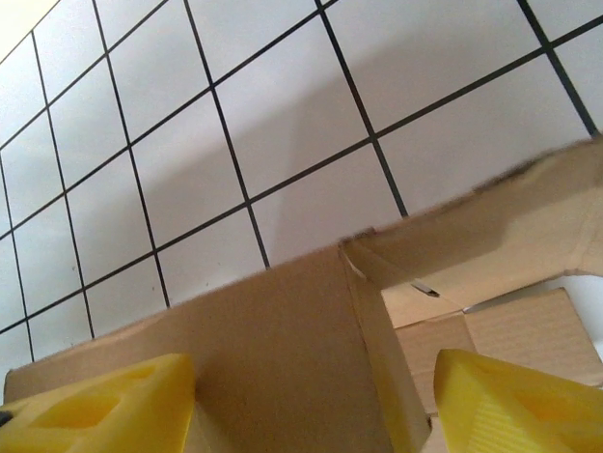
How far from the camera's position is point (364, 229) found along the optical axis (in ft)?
0.771

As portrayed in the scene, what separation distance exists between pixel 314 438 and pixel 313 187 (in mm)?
191

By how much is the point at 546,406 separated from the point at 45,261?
17.36 inches

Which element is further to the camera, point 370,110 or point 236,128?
point 236,128

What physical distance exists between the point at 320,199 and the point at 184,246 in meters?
0.121

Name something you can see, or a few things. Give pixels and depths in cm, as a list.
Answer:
- cardboard wall [286, 354]: 8.2 cm

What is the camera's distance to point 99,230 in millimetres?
351

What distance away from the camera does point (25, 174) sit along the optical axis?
41.3cm

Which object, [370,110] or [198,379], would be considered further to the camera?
[370,110]

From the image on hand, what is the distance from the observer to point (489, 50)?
20.9 cm

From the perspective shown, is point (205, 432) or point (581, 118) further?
point (581, 118)

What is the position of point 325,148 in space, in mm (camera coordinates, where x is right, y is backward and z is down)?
(16, -251, -51)

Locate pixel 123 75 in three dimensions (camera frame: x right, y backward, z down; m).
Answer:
(-0.162, -0.348, -0.137)

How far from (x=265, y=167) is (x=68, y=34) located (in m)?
0.290

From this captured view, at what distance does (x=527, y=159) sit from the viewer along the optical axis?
0.197 m

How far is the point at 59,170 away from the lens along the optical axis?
1.263ft

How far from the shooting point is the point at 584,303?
0.598 ft

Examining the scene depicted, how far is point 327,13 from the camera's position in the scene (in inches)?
10.10
